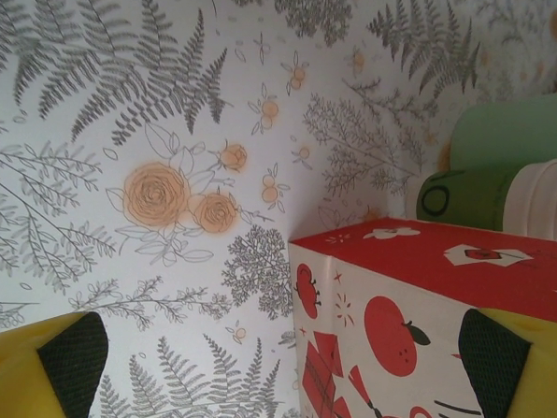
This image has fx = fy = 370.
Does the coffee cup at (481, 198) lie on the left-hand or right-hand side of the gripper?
Right.
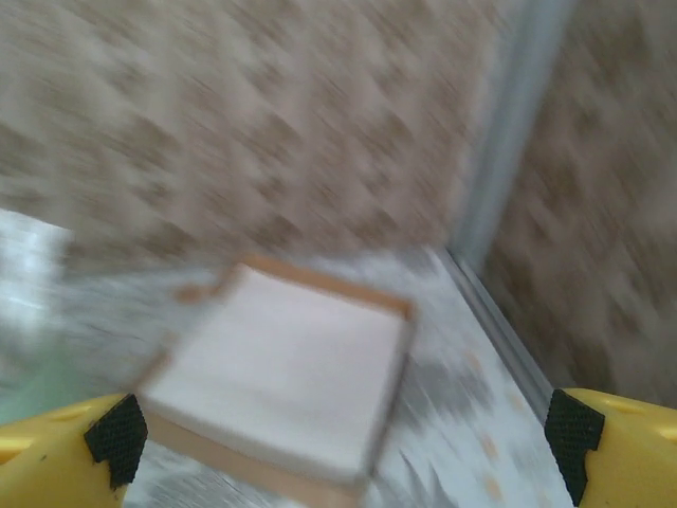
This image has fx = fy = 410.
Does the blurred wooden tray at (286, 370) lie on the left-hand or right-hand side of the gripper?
Left.
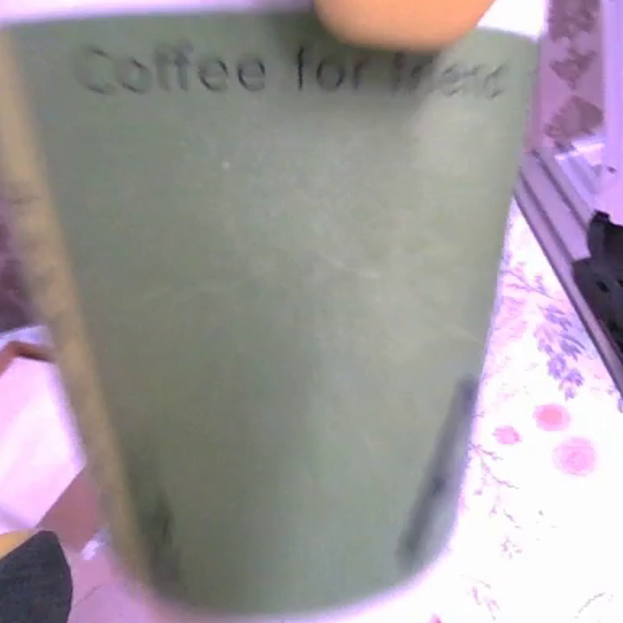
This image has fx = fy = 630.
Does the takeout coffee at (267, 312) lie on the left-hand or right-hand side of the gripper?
Left.
